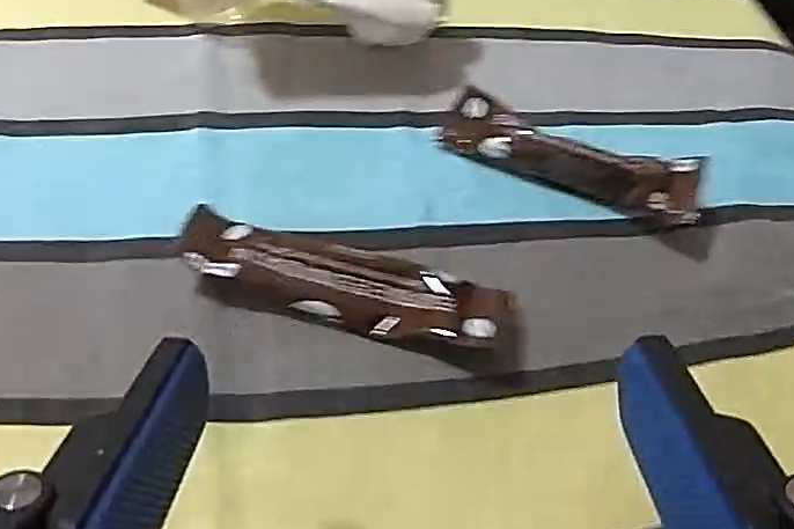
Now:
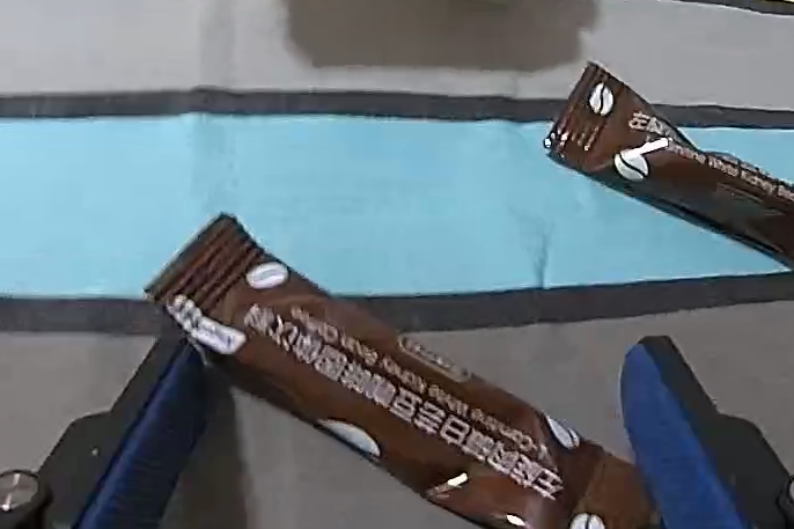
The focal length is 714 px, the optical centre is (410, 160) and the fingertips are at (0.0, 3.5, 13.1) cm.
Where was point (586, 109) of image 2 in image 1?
[463, 115]
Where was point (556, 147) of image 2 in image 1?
[442, 141]
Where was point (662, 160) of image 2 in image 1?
[519, 144]
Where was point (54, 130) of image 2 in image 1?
[104, 140]
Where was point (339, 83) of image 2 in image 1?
[295, 107]
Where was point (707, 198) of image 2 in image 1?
[555, 168]
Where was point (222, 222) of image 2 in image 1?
[203, 211]
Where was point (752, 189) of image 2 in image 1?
[586, 158]
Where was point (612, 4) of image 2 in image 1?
[493, 46]
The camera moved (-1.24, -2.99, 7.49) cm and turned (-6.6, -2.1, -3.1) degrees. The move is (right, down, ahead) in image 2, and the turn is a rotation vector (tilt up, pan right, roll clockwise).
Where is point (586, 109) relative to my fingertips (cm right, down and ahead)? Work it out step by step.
In image 1: (463, 115)
Lens distortion: small
Without the rotation = (463, 115) rotated by (6.6, 2.1, 3.1) degrees = (495, 35)
Parallax in x = 495 - 586 = -91 px
Pixels from centre = 495 - 410 = 85 px
Depth = (focal length * move right - pixels from centre * move ahead) / parallax = (714 * (-1.24) - 85 * 7.49) / (-91) = (-885.36 - 636.65) / (-91) = -1522.01 / (-91) = 16.7 cm
Right of the camera = (x - centre x) * depth / focal length = (586 - 410) * 16.7 / 714 = 4.1 cm
Down from the camera = (y - centre y) * depth / focal length = (109 - 160) * 16.7 / 714 = -1.2 cm
Offset = (right, down, depth) - fingertips = (4.1, -1.2, 16.7) - (0.0, 3.5, 13.1) = (4.1, -4.7, 3.6) cm
Between the fingers? no
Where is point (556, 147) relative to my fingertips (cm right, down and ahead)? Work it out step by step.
In image 1: (442, 141)
Lens distortion: small
Without the rotation = (442, 141) rotated by (6.6, 2.1, 3.1) degrees = (472, 60)
Parallax in y = 60 - 147 = -87 px
Pixels from centre = 60 - 160 = -100 px
Depth = (focal length * move down - pixels from centre * move ahead) / parallax = (714 * (-2.99) - (-100) * 7.49) / (-87) = (-2134.86 - (-749)) / (-87) = -1385.86 / (-87) = 15.9 cm
Right of the camera = (x - centre x) * depth / focal length = (556 - 410) * 15.9 / 714 = 3.3 cm
Down from the camera = (y - centre y) * depth / focal length = (147 - 160) * 15.9 / 714 = -0.3 cm
Offset = (right, down, depth) - fingertips = (3.3, -0.3, 15.9) - (0.0, 3.5, 13.1) = (3.3, -3.8, 2.8) cm
Between the fingers? no
